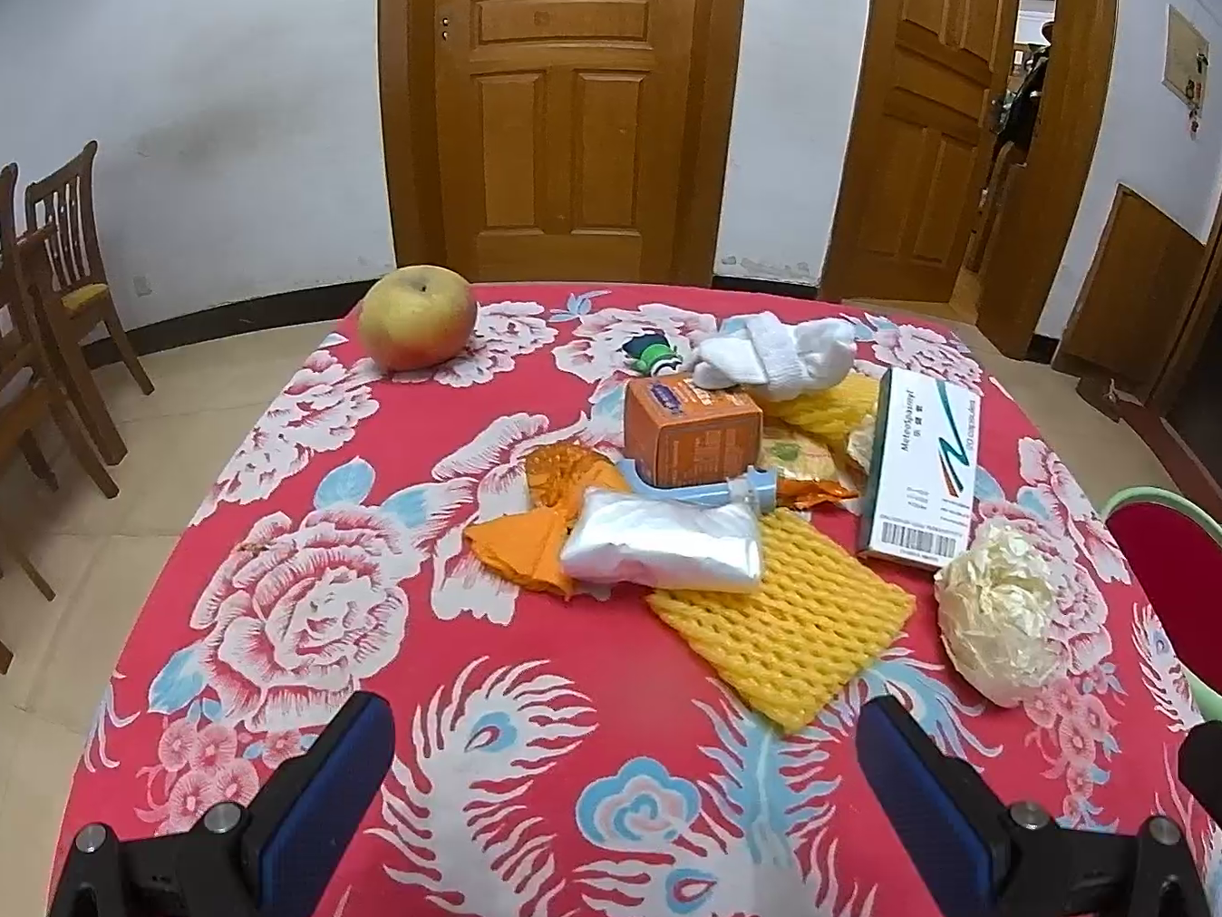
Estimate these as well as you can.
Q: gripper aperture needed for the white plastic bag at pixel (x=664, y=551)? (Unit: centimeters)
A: 3.1
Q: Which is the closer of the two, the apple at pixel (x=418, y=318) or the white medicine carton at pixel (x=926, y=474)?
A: white medicine carton
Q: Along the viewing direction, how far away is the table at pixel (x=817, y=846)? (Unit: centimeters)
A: 15.2
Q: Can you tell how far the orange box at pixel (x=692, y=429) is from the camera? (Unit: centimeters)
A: 22.5
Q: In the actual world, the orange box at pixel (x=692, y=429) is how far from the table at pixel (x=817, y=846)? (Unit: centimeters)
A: 16.5
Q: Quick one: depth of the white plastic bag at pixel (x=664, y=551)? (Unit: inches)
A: 7.5
